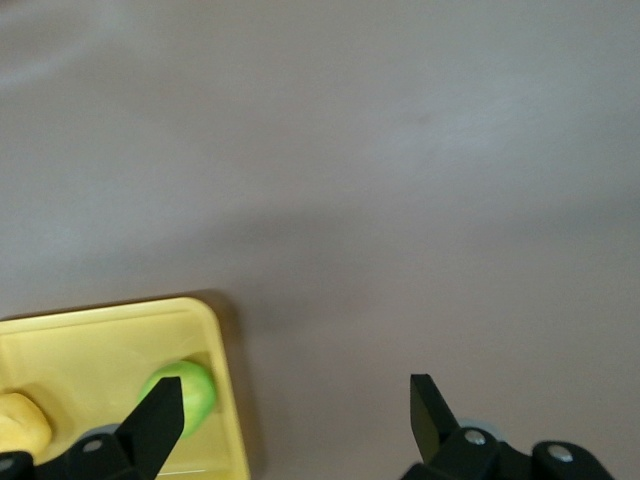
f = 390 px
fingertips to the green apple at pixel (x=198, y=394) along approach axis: 24.0 centimeters.
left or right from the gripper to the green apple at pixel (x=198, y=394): Left.
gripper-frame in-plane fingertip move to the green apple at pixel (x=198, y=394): Left by 12.1 centimeters, then down by 13.4 centimeters.
